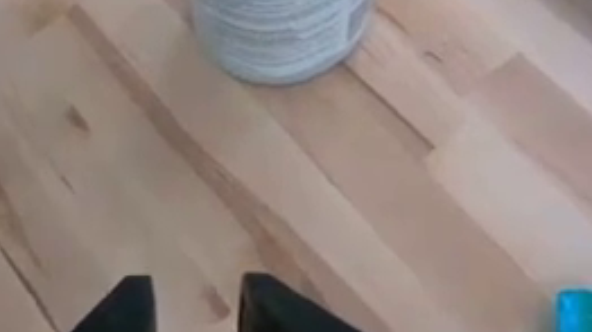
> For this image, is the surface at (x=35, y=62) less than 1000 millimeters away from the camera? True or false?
true
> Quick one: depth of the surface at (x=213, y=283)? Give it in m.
0.41 meters.
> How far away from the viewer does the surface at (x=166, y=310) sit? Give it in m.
I'd estimate 0.41 meters.
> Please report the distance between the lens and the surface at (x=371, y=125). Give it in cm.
That's 44 centimeters.
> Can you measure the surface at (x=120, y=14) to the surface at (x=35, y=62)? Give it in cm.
~6 centimeters
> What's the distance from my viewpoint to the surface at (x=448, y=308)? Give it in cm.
Around 41 centimeters.
